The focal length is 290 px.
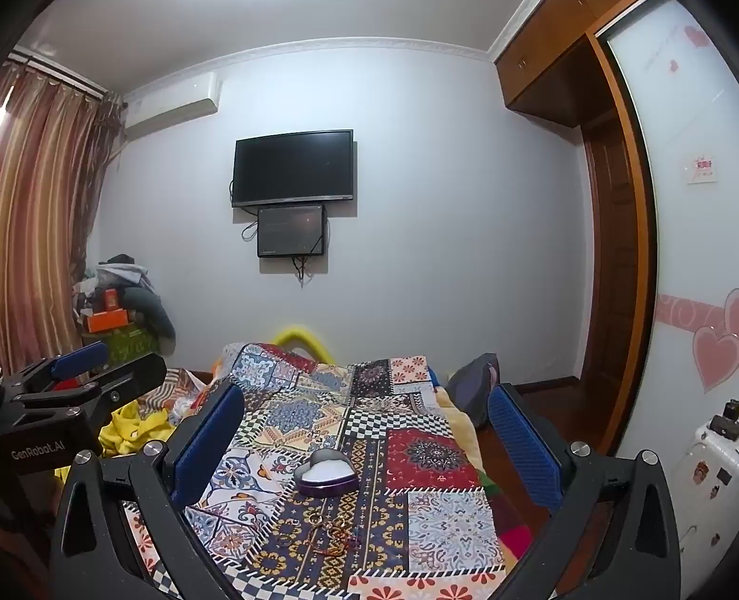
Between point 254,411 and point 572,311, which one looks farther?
point 572,311

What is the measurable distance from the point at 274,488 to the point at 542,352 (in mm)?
1977

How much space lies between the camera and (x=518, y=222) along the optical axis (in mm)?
1651

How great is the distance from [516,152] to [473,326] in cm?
120.7

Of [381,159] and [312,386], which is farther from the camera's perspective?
[381,159]

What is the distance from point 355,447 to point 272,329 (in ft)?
4.330

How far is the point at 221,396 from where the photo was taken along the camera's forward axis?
97 millimetres

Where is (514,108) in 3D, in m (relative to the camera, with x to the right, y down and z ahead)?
(1.016, -1.336, 1.519)

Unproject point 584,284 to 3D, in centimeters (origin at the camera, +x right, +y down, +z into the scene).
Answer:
(159.7, -12.1, 172.7)

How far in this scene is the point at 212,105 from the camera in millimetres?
1421

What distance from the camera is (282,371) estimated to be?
87.6cm

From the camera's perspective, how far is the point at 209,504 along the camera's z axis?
0.285 metres

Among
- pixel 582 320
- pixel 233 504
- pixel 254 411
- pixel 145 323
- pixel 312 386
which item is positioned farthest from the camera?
pixel 582 320

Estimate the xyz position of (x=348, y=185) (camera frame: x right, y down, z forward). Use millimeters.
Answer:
(-115, -634, 1529)

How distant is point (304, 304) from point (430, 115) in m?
1.429

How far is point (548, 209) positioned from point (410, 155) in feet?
3.296

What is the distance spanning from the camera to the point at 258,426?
1.790ft

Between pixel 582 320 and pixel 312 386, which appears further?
pixel 582 320

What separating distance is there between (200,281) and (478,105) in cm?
216.3

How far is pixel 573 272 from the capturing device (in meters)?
1.713

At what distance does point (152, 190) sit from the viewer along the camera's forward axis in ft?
5.011

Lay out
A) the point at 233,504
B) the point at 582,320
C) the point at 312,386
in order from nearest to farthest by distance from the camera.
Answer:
the point at 233,504 < the point at 312,386 < the point at 582,320

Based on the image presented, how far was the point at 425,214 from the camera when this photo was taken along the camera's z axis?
1629 mm
